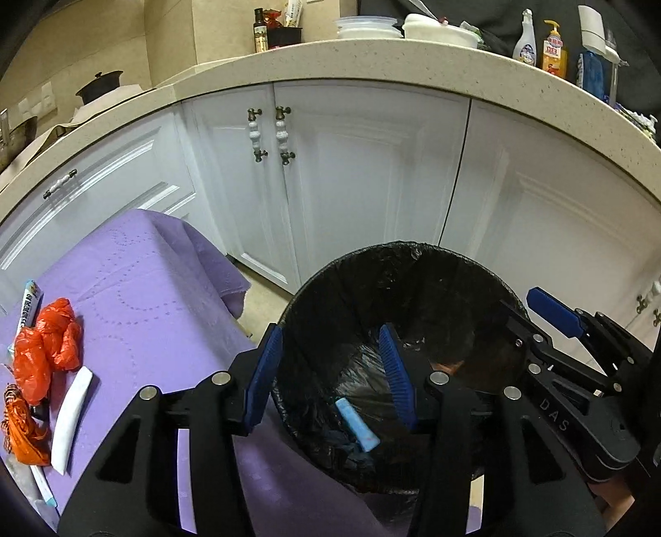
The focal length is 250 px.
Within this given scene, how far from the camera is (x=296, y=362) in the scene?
0.25m

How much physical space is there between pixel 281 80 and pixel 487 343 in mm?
499

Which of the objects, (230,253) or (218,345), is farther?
(230,253)

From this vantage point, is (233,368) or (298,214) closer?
(233,368)

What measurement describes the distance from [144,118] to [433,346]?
86.2 cm

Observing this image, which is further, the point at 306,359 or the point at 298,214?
the point at 298,214

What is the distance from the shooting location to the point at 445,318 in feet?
1.08

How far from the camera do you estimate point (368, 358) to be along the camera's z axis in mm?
363

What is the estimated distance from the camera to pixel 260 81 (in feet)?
1.17

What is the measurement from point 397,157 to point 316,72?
0.18m

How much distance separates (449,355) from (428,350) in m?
0.04

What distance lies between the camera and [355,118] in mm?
346

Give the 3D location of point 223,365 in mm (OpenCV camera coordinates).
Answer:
(-68, 62, 141)

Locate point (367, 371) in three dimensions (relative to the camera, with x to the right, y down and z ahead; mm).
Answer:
(51, 153, 352)

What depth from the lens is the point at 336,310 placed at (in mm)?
309

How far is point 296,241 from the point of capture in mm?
647

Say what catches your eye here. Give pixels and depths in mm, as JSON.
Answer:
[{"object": "worktop", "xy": [157, 289], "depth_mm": 175}, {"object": "speckled beige stone countertop", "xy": [372, 62], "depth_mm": 245}, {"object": "bin", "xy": [474, 264], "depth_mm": 275}]

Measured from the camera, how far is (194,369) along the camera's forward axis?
129mm
